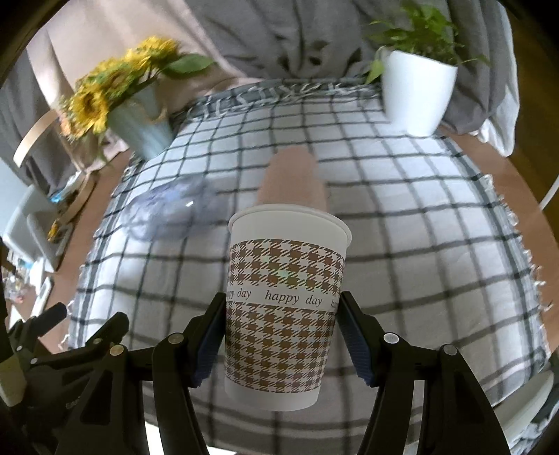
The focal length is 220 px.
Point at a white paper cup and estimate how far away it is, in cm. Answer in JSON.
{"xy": [285, 308], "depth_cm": 8.6}
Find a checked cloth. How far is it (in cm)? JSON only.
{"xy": [437, 266], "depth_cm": 18.3}
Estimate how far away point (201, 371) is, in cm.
6.6
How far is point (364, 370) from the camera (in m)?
0.068
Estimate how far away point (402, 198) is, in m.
0.235
